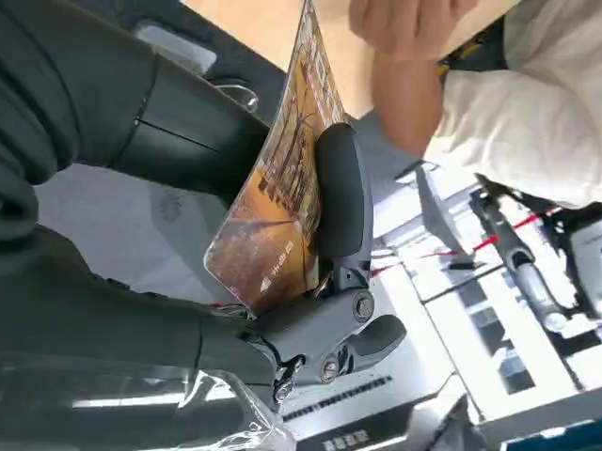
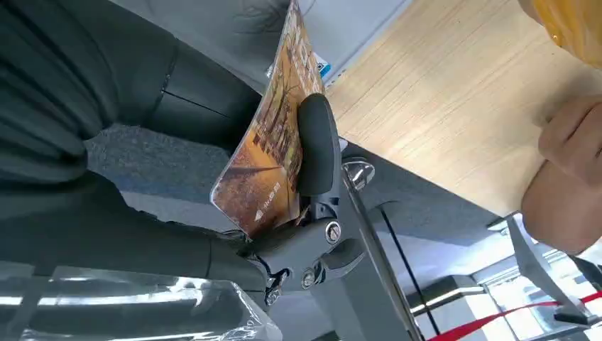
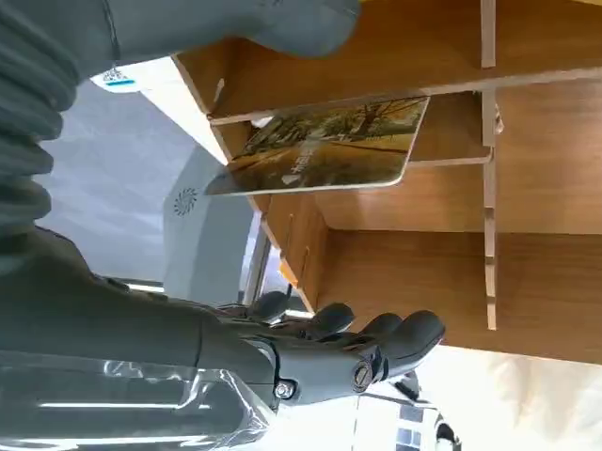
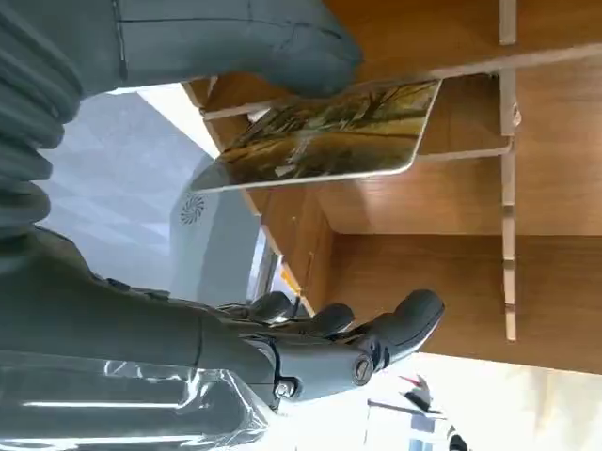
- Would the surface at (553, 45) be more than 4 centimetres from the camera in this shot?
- yes
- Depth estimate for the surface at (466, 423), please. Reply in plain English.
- The camera is 57.4 centimetres from the surface at (466, 423).
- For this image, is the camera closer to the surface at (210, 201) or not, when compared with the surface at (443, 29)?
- no
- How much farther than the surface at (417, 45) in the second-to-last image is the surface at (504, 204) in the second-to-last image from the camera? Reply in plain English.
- Approximately 7.6 centimetres.
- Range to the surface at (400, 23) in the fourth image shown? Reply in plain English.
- About 11.7 centimetres.
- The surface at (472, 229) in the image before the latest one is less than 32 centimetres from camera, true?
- yes
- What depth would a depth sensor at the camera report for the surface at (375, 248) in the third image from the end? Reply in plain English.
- That's 140.2 centimetres.
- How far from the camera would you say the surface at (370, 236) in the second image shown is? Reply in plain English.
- 144.9 centimetres or so.
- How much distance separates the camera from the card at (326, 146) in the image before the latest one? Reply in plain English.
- 11.3 centimetres, roughly.
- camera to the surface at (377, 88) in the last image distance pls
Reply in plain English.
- Maybe 11.2 centimetres.
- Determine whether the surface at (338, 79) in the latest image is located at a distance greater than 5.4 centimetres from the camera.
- yes
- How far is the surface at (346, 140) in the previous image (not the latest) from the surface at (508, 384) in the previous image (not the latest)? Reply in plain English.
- That's roughly 58.0 centimetres.
